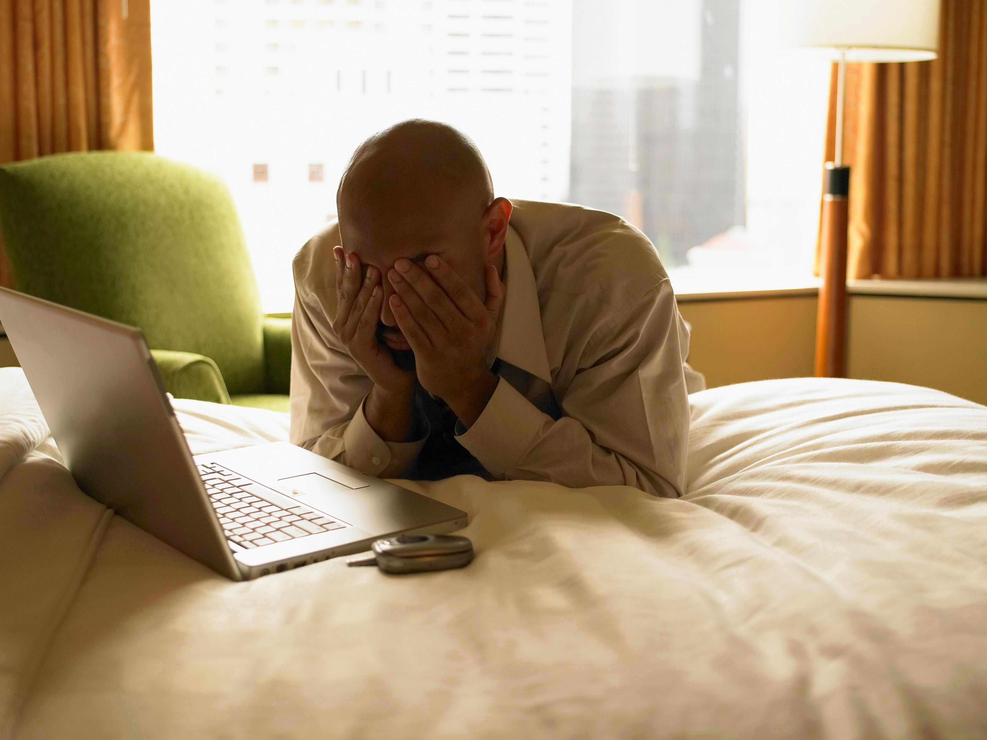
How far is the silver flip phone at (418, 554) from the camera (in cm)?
94.6
